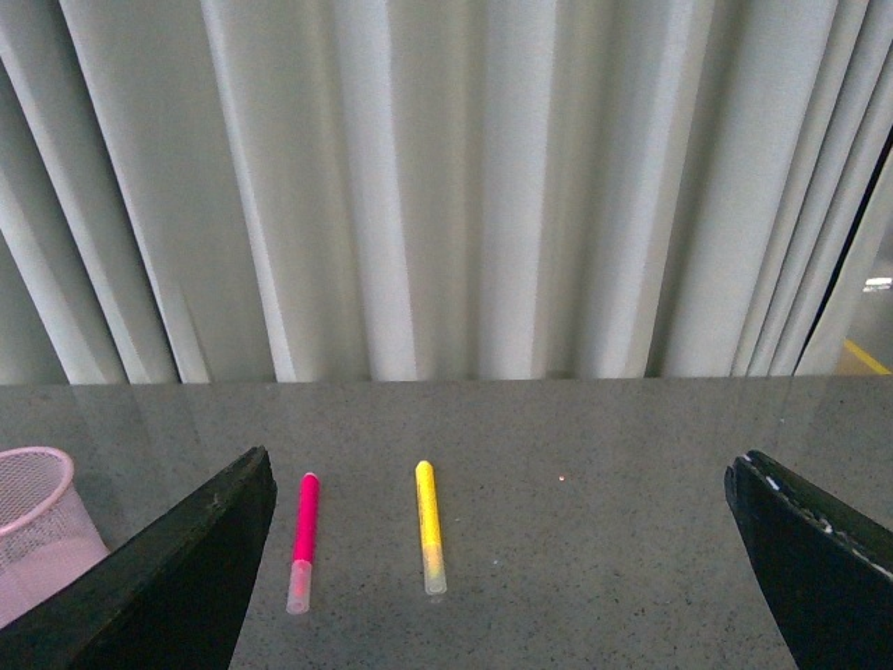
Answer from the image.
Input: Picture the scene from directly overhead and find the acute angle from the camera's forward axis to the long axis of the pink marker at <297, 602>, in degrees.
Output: around 6°
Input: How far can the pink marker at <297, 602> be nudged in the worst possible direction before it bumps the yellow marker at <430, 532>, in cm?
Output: around 8.3 cm
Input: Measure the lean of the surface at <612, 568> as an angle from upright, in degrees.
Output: around 90°
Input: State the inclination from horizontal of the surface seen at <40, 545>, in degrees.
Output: around 79°
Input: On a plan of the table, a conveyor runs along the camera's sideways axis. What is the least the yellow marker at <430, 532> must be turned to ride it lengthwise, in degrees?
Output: around 84°
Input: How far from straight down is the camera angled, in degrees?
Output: around 63°
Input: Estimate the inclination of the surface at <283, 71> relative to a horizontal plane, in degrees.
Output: around 87°
